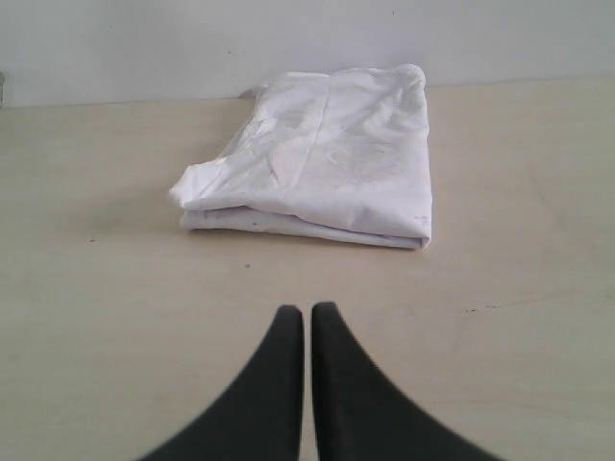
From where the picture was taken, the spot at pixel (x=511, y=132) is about 0.52 m away.
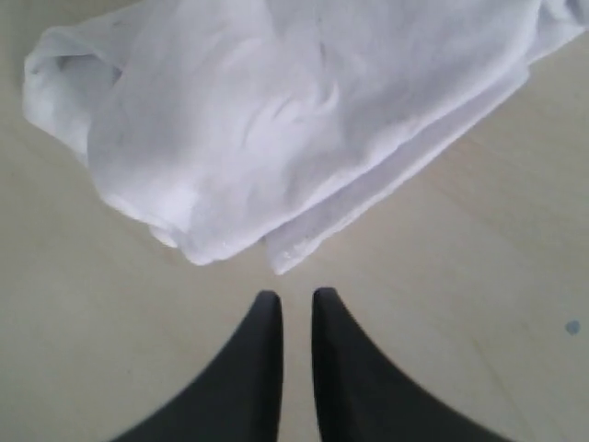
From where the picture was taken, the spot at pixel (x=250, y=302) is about 0.22 m away.
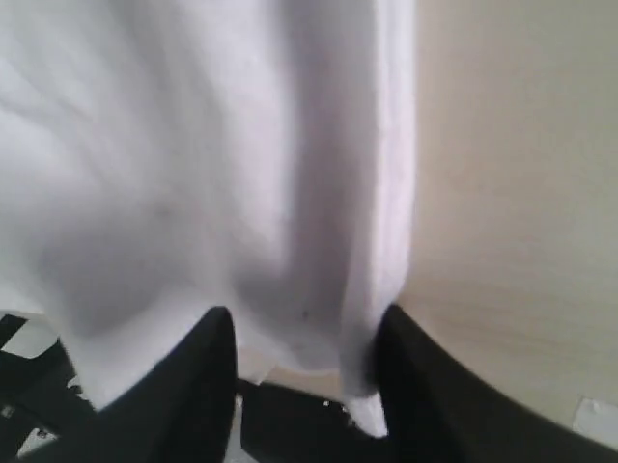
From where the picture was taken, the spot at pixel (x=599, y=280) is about 0.10 m away.
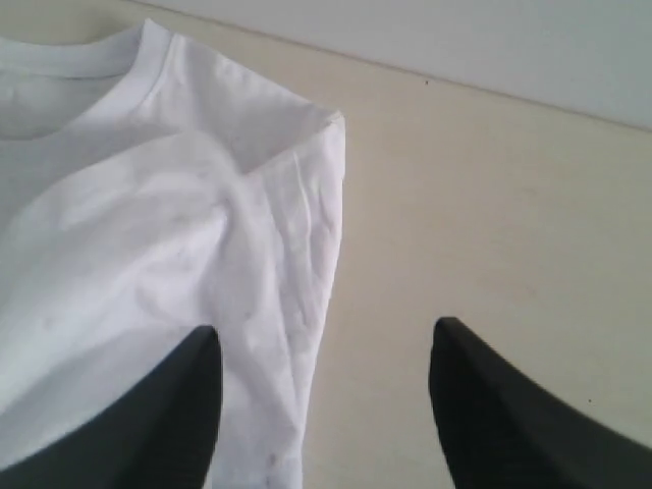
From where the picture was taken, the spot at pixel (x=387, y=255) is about 0.29 m away.
